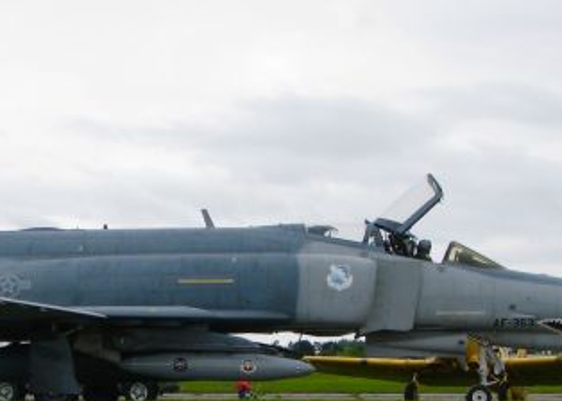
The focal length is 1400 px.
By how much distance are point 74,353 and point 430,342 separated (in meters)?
5.69

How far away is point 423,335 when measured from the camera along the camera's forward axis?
2238 cm

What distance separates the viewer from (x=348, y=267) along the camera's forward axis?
873 inches

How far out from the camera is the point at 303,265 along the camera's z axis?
22.2m

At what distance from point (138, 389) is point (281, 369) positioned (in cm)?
917

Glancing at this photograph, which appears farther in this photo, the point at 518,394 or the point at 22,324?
the point at 518,394

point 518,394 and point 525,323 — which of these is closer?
point 525,323

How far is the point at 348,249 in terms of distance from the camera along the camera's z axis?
891 inches

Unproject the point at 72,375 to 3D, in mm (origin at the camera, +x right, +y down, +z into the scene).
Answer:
(-3266, 2736, 21670)

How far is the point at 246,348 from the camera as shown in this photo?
2145cm

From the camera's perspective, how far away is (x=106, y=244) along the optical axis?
2316cm

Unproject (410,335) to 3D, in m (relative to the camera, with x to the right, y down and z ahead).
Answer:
(2.06, 2.16, 22.41)

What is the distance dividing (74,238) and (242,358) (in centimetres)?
404

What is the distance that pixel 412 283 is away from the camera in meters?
22.2

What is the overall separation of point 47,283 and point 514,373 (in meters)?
10.3

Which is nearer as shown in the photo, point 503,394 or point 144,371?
point 144,371

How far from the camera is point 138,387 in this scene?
97.6 ft

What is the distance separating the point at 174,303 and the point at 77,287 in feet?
5.39

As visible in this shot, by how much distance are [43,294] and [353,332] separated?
5072 mm

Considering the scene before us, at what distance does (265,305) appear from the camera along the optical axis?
22.2 m

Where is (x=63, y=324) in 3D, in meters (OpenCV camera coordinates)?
(-3.43, 1.96, 21.83)
